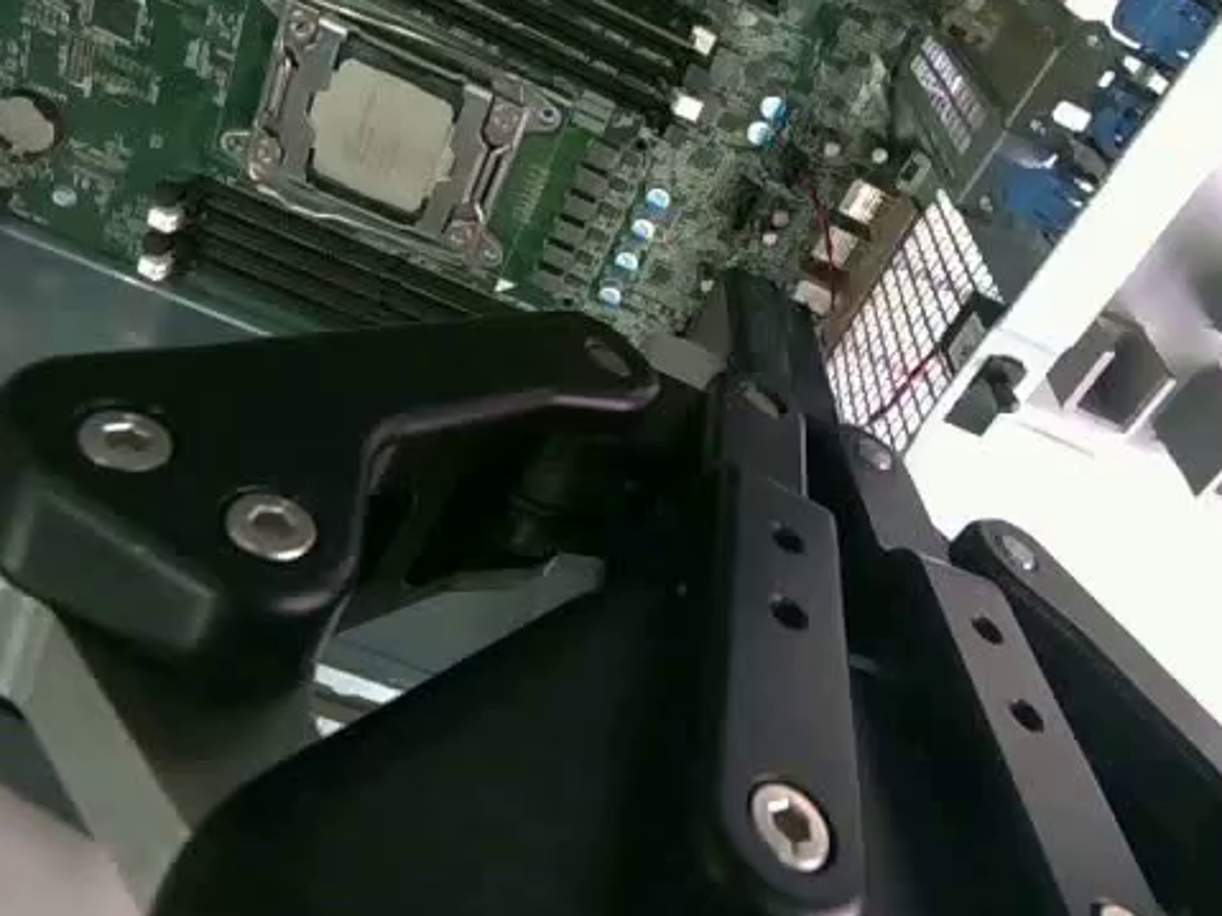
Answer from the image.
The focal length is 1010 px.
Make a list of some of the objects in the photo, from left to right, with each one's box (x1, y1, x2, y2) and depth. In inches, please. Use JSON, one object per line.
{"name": "black memory slot", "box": [191, 189, 505, 324], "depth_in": 14.5}
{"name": "blue plastic connector", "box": [992, 161, 1089, 237], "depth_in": 8.3}
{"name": "blue plastic connector", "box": [1087, 79, 1156, 161], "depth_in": 7.9}

